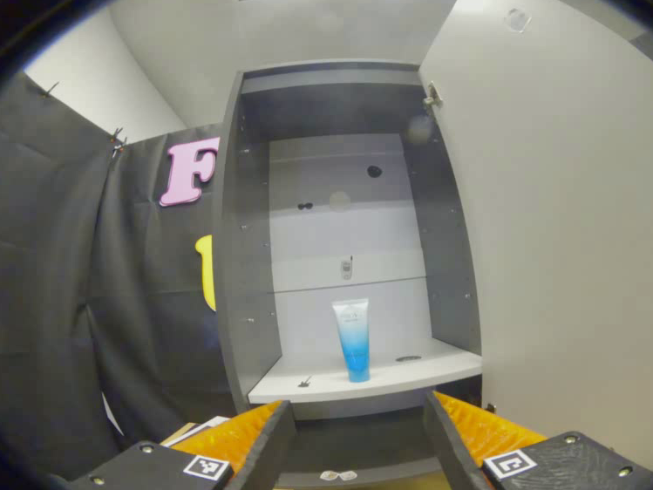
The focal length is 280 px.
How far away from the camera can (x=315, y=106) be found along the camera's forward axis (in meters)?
0.562

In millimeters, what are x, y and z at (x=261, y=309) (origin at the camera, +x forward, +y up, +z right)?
(521, -142, -130)

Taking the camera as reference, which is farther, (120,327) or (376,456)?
(120,327)

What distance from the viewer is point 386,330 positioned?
0.618 metres

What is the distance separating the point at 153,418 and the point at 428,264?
115.6 centimetres

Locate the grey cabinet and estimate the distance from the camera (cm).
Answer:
(244,296), 43.2 cm

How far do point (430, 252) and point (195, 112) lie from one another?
281.6 cm

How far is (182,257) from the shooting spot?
904mm

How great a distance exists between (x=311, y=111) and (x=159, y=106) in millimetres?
2307

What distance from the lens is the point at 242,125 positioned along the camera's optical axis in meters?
0.490

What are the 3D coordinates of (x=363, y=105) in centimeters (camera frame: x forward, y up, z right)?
(56.4, 36.8, 7.7)

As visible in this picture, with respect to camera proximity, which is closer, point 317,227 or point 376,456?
point 376,456

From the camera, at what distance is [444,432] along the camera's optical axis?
86 mm

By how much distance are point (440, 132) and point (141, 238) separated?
1053 millimetres

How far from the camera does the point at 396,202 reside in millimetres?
711

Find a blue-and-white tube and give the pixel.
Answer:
(353, 340)

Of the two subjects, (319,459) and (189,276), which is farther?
(189,276)

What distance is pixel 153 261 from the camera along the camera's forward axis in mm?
887

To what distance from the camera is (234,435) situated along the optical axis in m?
0.092
